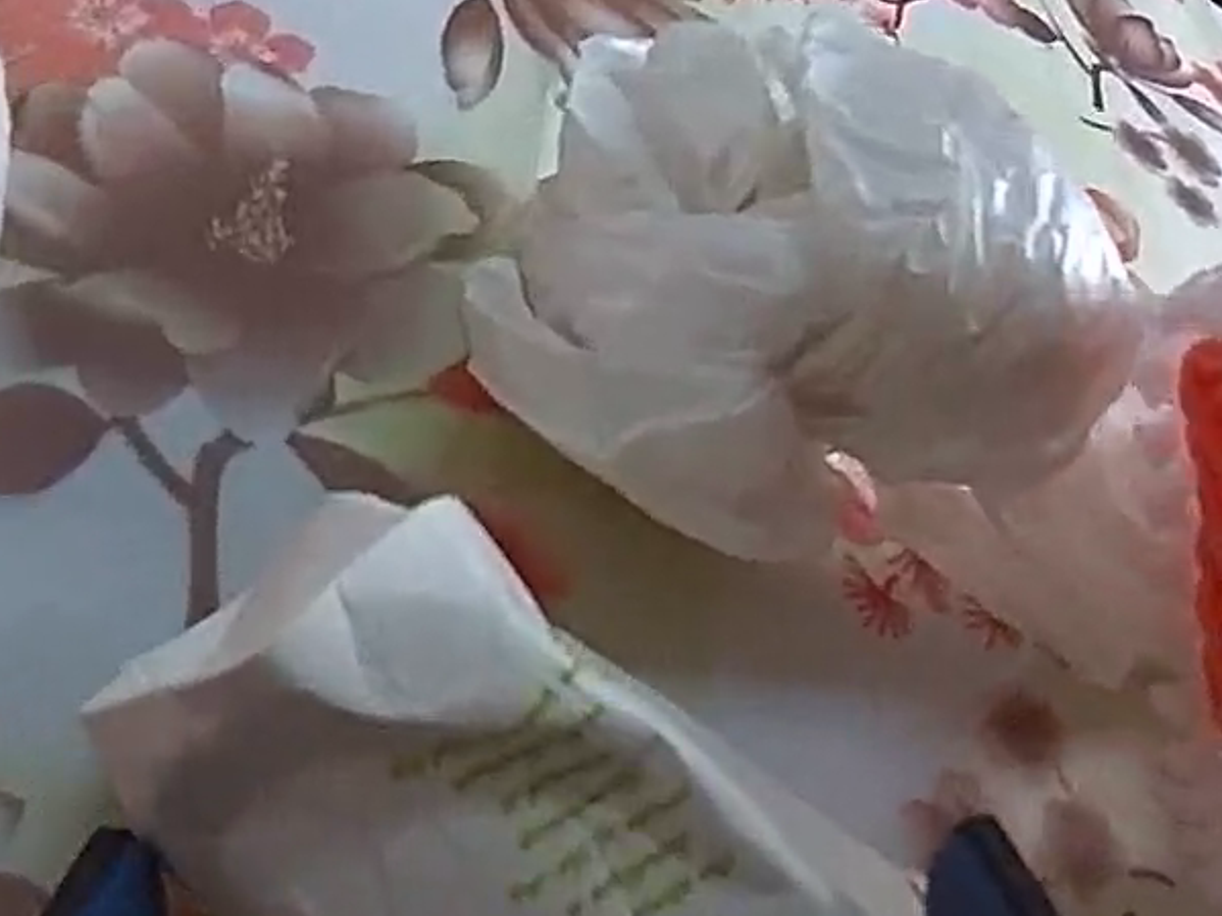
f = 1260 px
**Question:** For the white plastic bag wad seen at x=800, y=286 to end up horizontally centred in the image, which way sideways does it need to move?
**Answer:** left

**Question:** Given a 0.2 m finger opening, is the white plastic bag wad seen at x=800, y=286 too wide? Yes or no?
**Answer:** no

